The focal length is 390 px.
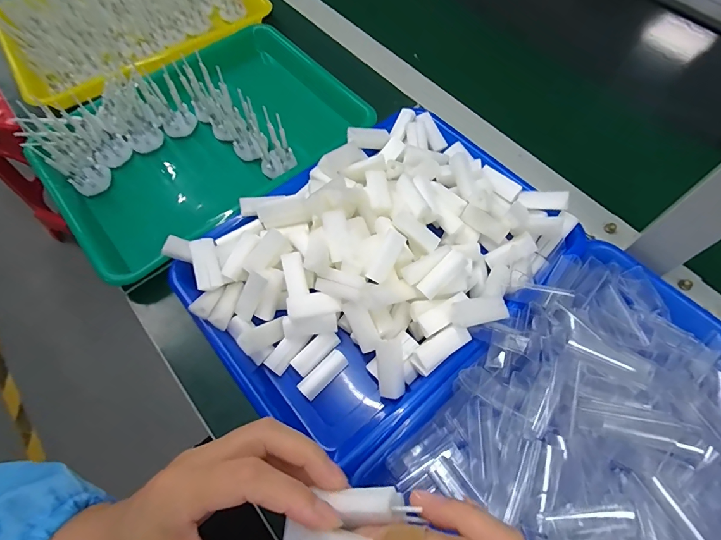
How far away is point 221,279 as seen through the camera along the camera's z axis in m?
0.351

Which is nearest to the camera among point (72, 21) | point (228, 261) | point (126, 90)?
point (228, 261)

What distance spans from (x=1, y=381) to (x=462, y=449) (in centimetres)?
125.0

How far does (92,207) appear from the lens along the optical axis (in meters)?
0.425

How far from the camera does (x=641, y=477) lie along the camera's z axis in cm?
25.5

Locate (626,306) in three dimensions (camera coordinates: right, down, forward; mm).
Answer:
(226, 31, 325)

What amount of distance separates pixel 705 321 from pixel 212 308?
402mm

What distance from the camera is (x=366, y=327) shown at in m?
0.320

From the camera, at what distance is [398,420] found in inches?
11.81

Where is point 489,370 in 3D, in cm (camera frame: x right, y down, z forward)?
(10.3, 8.1, 30.6)

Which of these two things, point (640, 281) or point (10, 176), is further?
point (10, 176)

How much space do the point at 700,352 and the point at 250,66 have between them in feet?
1.932

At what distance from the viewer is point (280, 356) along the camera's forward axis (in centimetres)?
33.3

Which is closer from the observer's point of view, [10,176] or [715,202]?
[715,202]

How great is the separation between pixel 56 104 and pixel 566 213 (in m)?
0.583

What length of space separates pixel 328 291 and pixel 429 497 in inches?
7.13

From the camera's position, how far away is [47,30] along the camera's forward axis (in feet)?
1.657

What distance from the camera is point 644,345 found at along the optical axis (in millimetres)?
305

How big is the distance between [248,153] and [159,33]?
25.6 cm

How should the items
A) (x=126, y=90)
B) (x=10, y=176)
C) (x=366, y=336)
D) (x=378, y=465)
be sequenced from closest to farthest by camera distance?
(x=378, y=465), (x=366, y=336), (x=126, y=90), (x=10, y=176)

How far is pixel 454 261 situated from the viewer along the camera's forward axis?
1.057 ft

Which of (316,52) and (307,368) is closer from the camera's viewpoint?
(307,368)

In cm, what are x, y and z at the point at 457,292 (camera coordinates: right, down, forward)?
(8.1, 1.9, 32.3)
